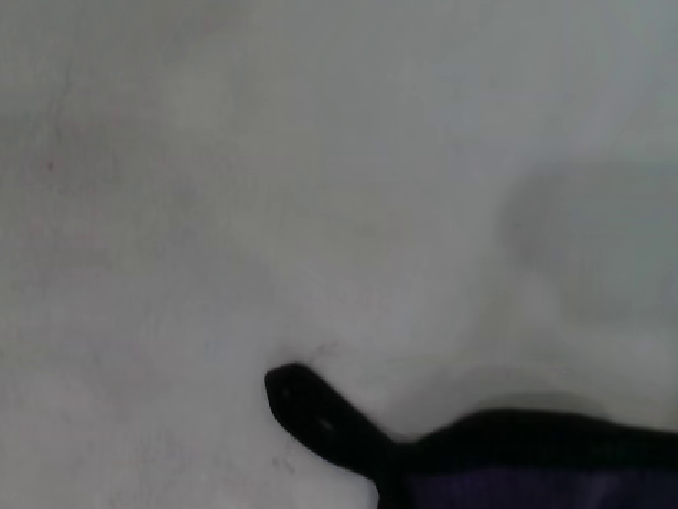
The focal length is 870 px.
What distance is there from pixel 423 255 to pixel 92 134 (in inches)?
4.45

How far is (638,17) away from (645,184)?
0.058 metres

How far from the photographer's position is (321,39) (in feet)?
0.941

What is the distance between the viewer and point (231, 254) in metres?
0.273

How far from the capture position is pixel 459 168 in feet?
0.924

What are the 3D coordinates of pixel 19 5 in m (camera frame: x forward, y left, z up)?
(0.280, 0.105, 0.082)

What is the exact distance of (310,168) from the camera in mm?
279

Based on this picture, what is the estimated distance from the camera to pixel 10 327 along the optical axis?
26.5 cm

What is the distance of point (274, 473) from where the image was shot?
10.40 inches

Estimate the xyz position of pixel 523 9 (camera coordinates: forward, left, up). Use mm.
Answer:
(295, -62, 83)

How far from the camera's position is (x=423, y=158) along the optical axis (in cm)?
28.2

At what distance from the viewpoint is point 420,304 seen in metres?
0.273

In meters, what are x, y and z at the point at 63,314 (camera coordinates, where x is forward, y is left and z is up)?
(0.266, 0.085, -0.019)

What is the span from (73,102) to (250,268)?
79 mm

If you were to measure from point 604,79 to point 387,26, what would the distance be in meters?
0.074

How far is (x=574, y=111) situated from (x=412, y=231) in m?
0.068

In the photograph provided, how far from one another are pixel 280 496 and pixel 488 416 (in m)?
0.068

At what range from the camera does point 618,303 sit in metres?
0.281
